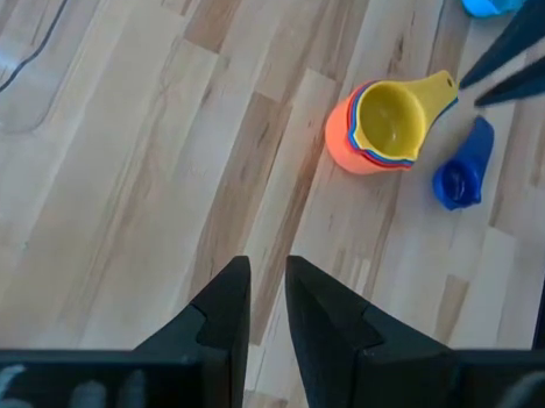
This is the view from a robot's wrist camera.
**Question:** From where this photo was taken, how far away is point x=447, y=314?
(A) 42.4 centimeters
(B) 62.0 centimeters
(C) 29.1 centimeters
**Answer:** A

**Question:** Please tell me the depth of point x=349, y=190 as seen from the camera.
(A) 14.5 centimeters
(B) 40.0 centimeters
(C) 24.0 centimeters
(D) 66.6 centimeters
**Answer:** B

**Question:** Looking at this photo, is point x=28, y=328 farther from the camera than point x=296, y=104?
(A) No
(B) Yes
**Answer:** A

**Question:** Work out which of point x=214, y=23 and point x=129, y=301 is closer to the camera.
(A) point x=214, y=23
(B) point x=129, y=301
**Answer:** B

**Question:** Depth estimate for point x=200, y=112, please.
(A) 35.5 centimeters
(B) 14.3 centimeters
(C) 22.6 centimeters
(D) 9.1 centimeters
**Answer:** A

